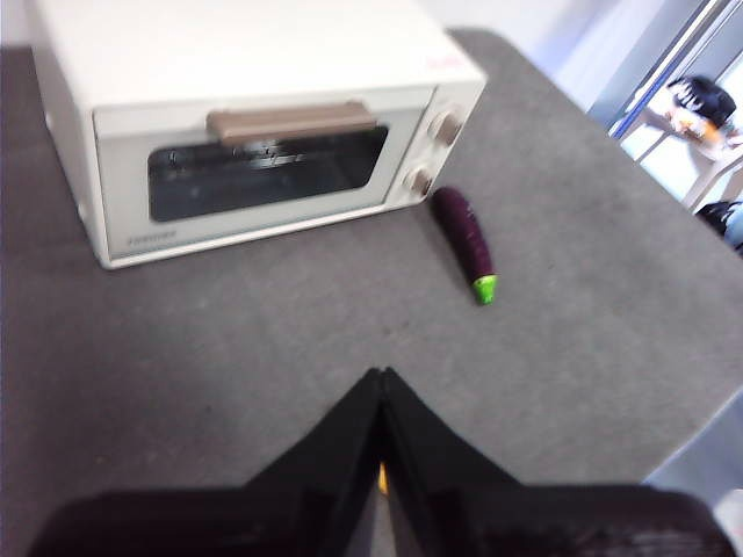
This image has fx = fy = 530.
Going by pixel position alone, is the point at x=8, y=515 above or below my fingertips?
below
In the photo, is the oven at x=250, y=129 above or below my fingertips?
above
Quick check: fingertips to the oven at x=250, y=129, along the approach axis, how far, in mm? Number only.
284
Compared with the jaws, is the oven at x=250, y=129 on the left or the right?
left
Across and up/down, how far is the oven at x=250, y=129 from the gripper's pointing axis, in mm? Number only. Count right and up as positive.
(-94, 40)
